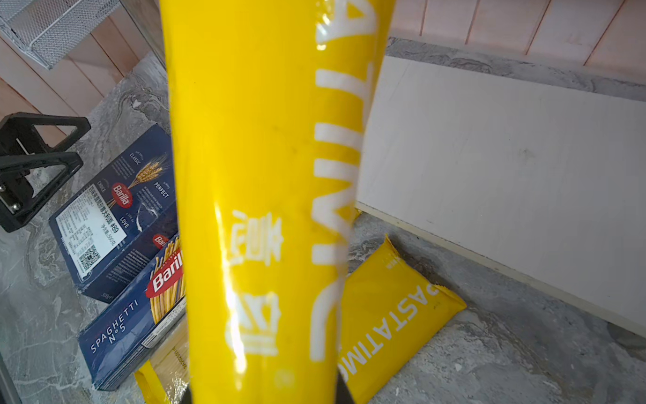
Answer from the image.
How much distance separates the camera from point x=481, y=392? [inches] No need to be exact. About 13 inches from the camera.
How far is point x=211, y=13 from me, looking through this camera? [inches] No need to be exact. 2 inches, roughly.
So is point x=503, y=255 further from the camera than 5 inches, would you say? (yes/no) Yes
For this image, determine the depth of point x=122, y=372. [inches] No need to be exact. About 13 inches.
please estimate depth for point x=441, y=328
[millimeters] Close to 342 millimeters.
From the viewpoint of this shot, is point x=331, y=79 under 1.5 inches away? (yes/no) No
